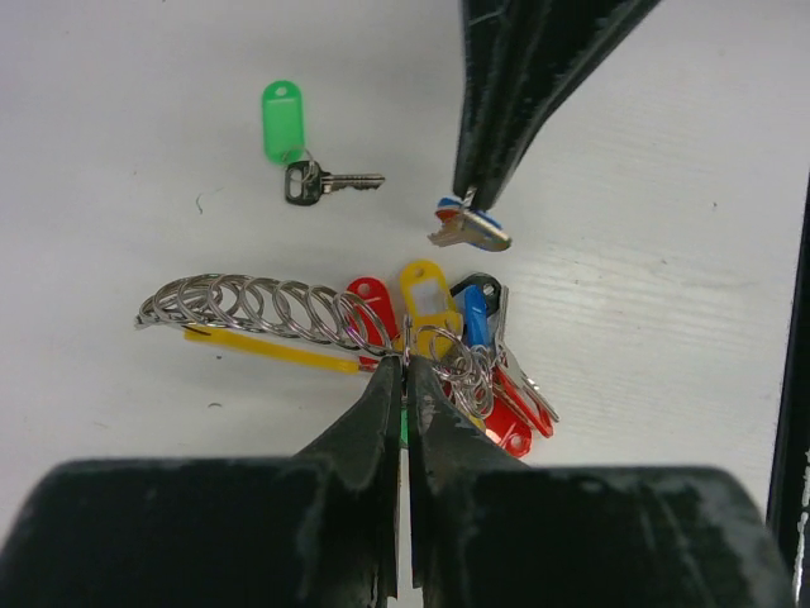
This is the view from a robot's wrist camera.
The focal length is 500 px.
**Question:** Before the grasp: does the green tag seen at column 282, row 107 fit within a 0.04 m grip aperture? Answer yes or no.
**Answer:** yes

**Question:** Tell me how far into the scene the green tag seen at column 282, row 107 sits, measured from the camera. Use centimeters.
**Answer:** 26 cm

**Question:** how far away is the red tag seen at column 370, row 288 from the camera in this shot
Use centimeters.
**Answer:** 24 cm

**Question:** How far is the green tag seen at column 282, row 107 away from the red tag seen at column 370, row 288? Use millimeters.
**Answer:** 110 mm

